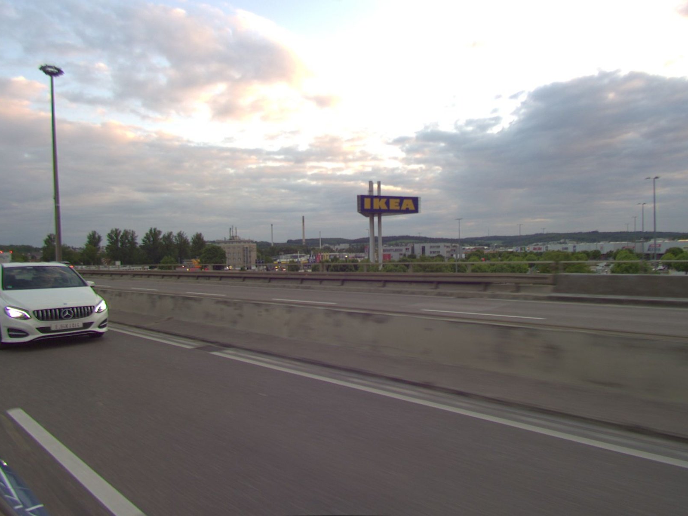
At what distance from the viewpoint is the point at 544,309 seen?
34.1 feet

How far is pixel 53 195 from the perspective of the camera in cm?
6718

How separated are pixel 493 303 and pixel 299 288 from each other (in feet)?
33.6

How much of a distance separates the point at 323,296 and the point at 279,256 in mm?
56046

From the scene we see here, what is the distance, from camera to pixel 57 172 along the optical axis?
67657 millimetres

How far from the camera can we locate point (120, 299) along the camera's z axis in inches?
488

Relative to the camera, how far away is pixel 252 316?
8210 millimetres

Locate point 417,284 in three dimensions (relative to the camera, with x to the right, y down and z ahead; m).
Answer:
(2.85, 0.99, 16.75)

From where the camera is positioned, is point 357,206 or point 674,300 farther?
point 357,206

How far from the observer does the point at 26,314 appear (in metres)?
8.58

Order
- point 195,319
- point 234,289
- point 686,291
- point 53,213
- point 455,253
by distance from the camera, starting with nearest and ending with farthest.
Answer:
point 195,319 → point 686,291 → point 234,289 → point 455,253 → point 53,213

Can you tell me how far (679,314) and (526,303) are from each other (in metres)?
3.59

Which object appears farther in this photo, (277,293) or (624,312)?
(277,293)

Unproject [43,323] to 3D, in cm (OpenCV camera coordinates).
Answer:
(-620, 132, 879)

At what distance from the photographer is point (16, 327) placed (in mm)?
8507

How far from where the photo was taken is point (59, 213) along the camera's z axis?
6771 cm

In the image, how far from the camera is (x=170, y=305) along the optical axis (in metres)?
10.4

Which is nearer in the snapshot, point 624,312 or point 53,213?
point 624,312

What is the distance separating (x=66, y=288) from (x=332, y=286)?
11.0m

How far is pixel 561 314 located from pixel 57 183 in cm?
7788

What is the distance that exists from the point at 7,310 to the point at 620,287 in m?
15.1

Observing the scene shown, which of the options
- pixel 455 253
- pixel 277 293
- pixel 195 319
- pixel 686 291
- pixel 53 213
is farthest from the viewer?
pixel 53 213

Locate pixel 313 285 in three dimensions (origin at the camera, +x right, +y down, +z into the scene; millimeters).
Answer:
(-1396, 1249, 19867)
